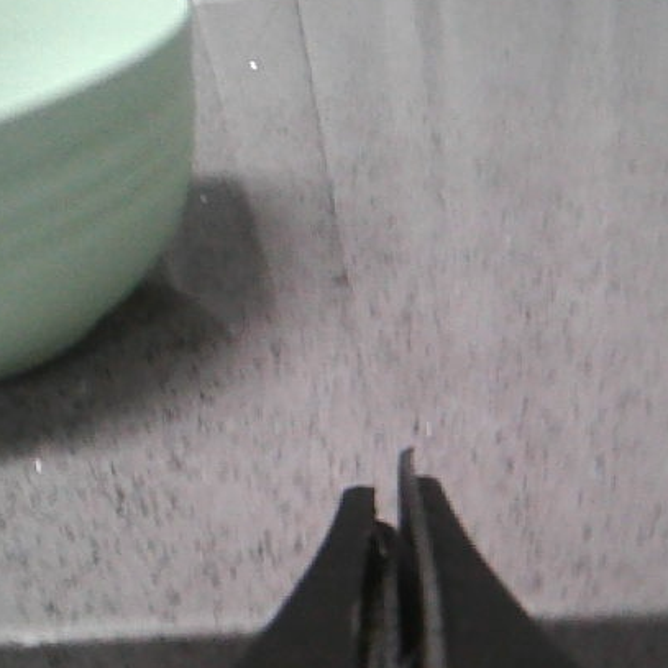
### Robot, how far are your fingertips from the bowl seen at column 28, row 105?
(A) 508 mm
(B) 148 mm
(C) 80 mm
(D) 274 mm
B

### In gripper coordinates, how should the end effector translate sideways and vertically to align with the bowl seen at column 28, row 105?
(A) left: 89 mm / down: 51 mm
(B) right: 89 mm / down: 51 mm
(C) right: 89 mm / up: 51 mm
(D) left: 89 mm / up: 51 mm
D

